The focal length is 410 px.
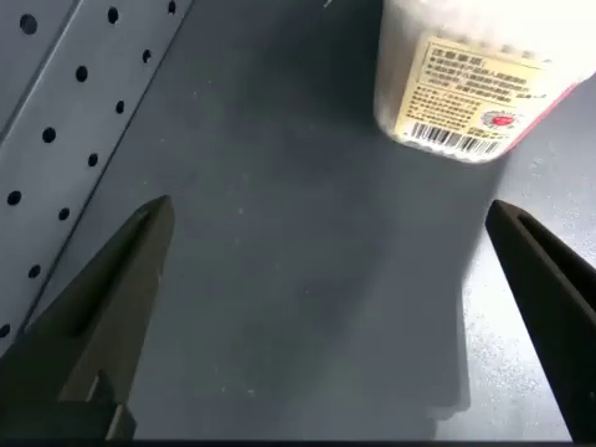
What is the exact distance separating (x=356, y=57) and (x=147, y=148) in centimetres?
10.4

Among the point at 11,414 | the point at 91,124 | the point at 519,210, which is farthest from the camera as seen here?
the point at 91,124

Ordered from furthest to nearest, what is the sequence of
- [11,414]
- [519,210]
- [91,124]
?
1. [91,124]
2. [519,210]
3. [11,414]

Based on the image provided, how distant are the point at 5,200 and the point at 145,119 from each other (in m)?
0.068

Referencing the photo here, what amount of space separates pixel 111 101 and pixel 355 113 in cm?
10.2

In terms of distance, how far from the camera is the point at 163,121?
188 mm

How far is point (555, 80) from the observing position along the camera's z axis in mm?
107

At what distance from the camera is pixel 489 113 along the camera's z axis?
127 mm

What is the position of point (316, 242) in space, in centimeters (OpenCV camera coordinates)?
(0.7, 0.8, 16.9)

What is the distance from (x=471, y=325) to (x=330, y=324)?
0.173ft

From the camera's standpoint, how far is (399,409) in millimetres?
148

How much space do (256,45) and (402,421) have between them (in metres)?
0.173

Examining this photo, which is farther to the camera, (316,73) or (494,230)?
(316,73)

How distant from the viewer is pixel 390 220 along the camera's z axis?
0.165 m

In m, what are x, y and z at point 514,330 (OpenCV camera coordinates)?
(0.079, 0.039, 0.147)

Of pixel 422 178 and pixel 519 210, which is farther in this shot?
pixel 422 178

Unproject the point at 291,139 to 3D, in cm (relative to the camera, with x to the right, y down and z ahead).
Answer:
(-0.3, -3.7, 18.2)

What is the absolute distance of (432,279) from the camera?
0.156 metres

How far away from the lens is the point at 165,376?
169 mm

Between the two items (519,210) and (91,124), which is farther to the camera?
(91,124)

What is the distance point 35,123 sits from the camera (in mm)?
141

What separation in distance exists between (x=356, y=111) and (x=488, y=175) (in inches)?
2.40

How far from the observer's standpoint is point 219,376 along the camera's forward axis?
164mm
